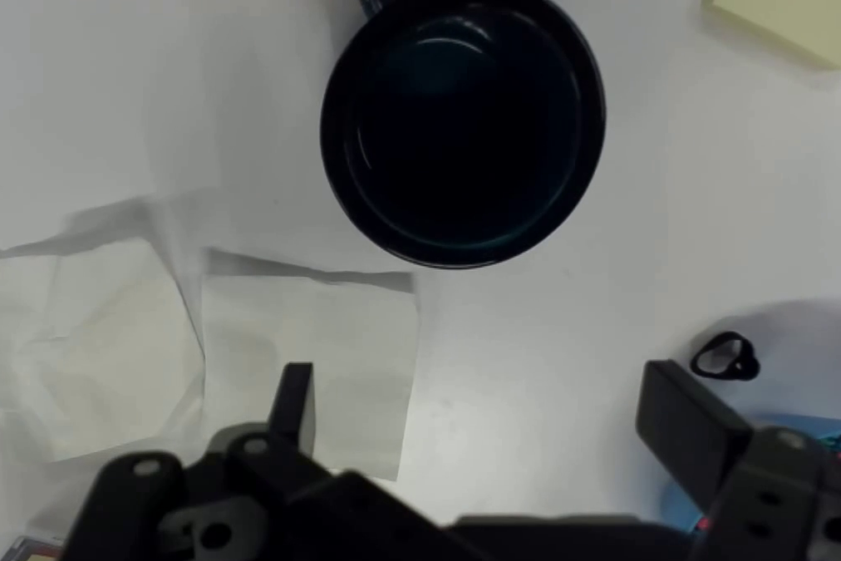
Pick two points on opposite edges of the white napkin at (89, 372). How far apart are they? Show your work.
True span ≈ 12.0 cm
Opposite edges: (50, 255), (114, 446)
Span in pixels = √((114 - 50)² + (446 - 255)²) = 201 px
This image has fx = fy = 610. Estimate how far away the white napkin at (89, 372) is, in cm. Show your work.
Distance = focal length · true span / span in pixels = 610 · 12.0 / 201 = 36.4 cm
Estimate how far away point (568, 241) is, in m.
0.333
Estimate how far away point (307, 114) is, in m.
0.307
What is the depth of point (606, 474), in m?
0.387
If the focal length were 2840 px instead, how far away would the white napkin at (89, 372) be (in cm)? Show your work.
Distance = focal length · true span / span in pixels = 2840 · 12.0 / 201 = 169.6 cm
